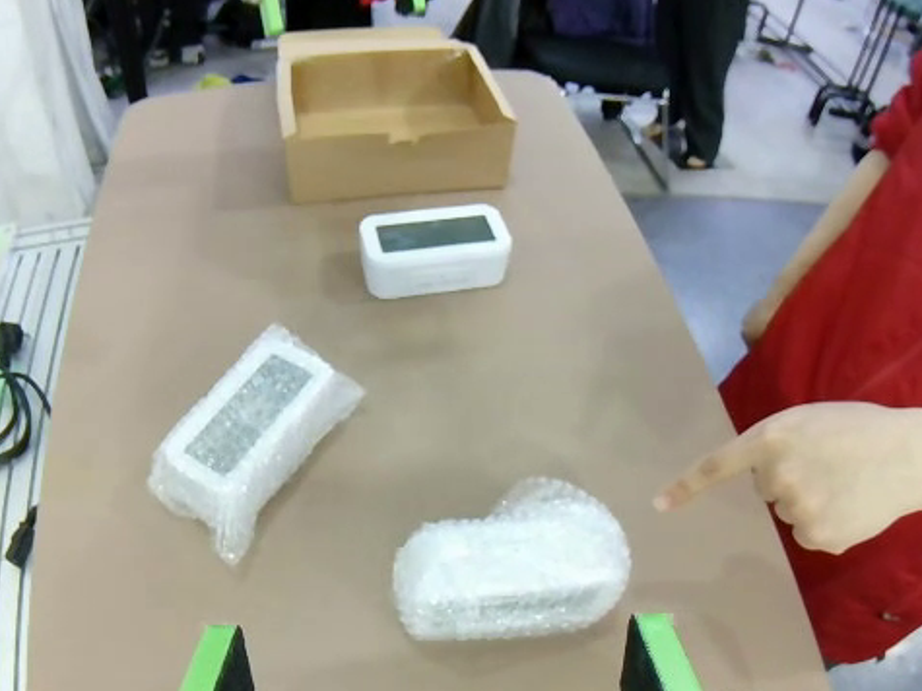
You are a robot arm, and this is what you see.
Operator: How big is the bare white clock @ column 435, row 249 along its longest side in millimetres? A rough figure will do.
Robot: 139 mm
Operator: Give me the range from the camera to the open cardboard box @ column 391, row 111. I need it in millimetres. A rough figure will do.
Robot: 827 mm
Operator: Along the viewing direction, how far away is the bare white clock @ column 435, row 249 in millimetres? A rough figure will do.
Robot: 627 mm
